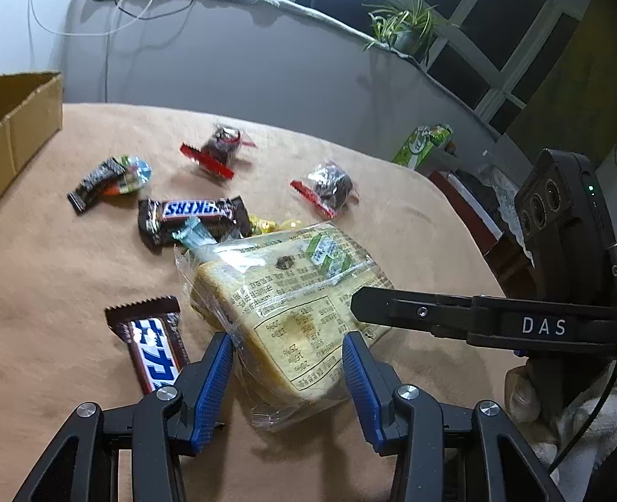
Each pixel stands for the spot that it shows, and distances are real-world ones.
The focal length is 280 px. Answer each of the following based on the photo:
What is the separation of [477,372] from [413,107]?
0.87 meters

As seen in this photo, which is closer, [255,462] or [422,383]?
[255,462]

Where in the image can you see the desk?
(40,328)

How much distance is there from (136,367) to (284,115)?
78.9cm

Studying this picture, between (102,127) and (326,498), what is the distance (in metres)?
0.37

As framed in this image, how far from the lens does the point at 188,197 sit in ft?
0.70

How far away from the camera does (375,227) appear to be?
1.008 ft

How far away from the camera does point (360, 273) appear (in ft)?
0.56

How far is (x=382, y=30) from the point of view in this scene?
1.786ft

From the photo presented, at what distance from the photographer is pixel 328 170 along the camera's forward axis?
0.29m

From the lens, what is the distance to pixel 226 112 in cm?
69.8

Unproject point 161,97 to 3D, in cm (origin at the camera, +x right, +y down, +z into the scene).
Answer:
(-37.9, -41.5, 60.0)

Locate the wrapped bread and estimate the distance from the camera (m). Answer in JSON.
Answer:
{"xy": [293, 315], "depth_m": 0.118}

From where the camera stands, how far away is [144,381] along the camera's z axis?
0.10m

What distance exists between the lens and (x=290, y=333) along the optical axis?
111mm

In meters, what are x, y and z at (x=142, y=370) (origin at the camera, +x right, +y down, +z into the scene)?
(-0.075, 0.054, 0.105)

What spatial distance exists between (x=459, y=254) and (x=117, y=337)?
410mm

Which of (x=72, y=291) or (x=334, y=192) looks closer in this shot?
(x=72, y=291)

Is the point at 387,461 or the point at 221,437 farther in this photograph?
the point at 387,461
